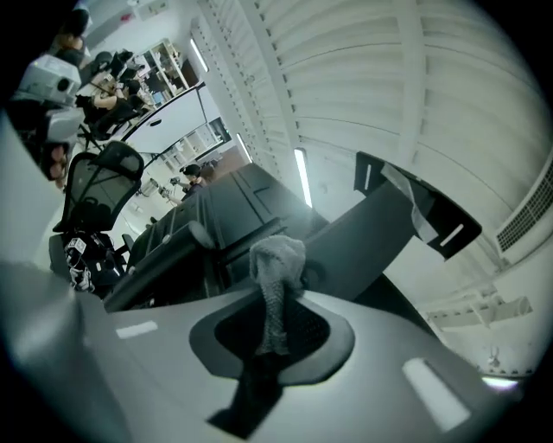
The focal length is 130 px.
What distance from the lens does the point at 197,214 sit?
0.26 m

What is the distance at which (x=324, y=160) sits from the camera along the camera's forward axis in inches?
74.42

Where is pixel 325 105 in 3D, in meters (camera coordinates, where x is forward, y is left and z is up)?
(1.195, -0.569, 1.373)

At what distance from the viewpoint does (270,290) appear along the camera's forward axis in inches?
3.55

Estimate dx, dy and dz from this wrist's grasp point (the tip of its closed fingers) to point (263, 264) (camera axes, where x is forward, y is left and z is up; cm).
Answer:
(-0.6, 0.4, 1.9)

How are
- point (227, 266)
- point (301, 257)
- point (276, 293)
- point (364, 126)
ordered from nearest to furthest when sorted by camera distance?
point (276, 293) < point (301, 257) < point (227, 266) < point (364, 126)

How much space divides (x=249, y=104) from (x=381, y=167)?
3.68 meters

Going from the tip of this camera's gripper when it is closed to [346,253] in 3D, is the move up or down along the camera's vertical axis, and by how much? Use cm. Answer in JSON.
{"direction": "up", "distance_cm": 2.2}

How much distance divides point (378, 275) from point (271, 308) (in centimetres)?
9.8

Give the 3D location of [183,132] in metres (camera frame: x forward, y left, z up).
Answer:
(1.409, 1.332, 1.270)

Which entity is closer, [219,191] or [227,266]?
[227,266]

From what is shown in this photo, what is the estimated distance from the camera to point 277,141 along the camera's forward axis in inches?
108.78

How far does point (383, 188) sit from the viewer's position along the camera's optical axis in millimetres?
152

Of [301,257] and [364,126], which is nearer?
[301,257]

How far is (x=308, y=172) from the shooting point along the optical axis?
5.855ft

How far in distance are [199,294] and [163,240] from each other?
0.09 m

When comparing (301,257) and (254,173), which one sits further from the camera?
(254,173)

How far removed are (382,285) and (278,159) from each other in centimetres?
369.4

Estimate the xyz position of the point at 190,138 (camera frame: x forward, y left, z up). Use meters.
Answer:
(3.342, 2.804, 2.717)

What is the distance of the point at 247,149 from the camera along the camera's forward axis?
415.2cm

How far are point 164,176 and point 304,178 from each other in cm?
386.8

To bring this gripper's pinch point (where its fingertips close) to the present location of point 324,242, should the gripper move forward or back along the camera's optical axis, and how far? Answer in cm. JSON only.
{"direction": "forward", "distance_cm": 2.6}

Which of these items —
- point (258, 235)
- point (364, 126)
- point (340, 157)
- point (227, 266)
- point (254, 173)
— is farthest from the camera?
point (340, 157)

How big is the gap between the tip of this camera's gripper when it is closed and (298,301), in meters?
0.04

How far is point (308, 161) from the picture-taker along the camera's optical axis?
2.27 metres

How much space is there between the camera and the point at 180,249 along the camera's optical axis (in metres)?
0.14

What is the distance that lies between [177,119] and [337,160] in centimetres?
202.0
